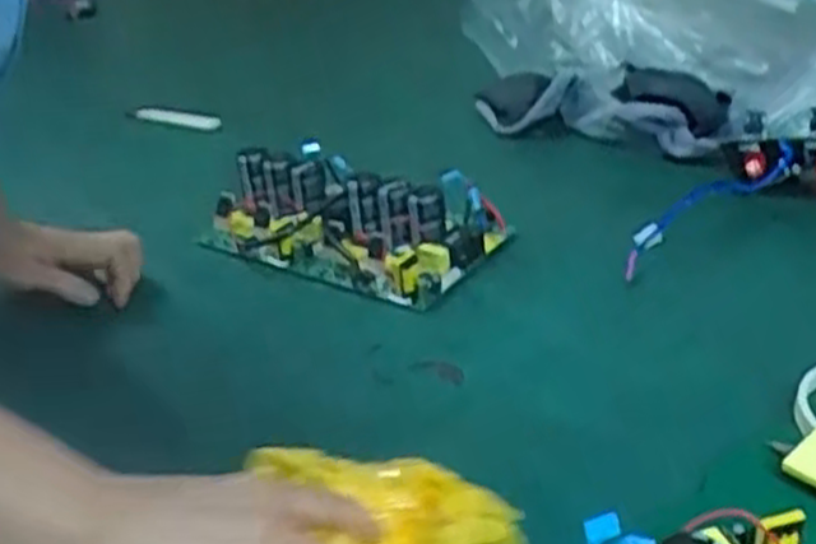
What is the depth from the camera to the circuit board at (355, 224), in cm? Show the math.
Opposite edges: (235, 157), (509, 239)
Physical size across the line of sight ≈ 24.0 cm
Size in the image = √((509 − 235)² + (239 − 157)²) = 286 px
Focal length ≈ 1010 px
Depth = focal length × physical size ÷ size in the image = 1010 × 24.0 ÷ 286 = 84.8 cm
